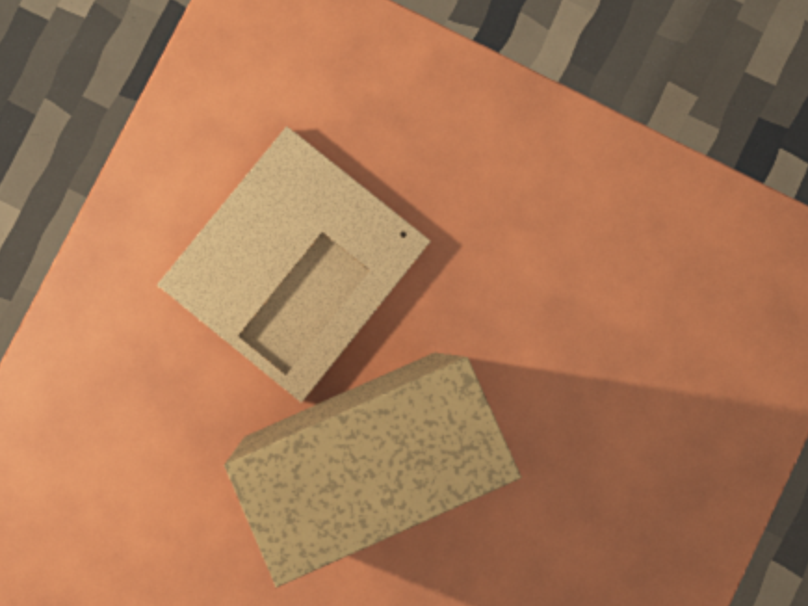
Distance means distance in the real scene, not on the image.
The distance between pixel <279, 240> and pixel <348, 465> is 0.24 m.
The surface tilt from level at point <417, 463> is 0 deg.
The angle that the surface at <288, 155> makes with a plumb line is 90 deg.
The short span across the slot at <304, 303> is 0.05 m.
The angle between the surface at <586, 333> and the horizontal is 0 deg.
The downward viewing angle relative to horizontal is 86 deg.
